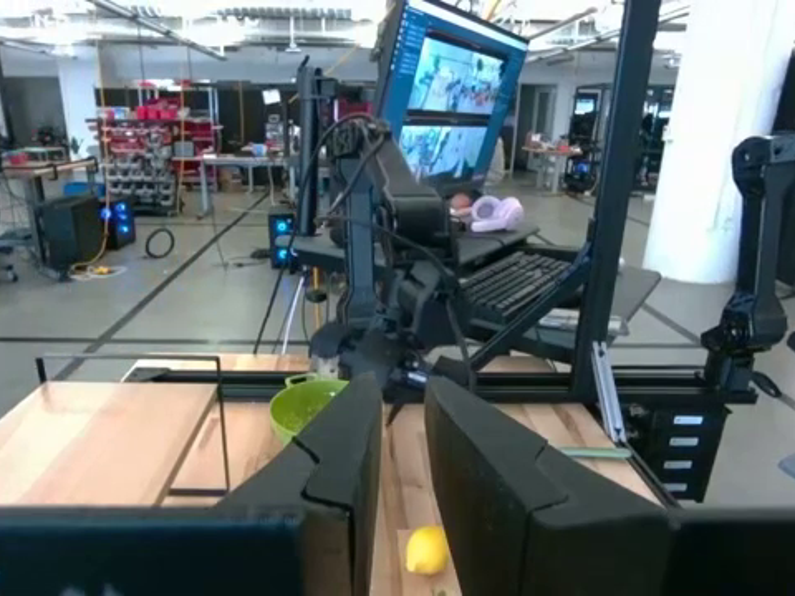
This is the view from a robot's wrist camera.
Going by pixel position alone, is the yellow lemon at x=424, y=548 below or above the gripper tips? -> below
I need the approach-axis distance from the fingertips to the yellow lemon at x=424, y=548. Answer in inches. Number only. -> 10.1
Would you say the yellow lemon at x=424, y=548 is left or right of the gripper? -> right
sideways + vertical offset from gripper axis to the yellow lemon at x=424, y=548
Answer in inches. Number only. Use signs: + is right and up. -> [1.9, -11.5]
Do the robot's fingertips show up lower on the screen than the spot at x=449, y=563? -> no
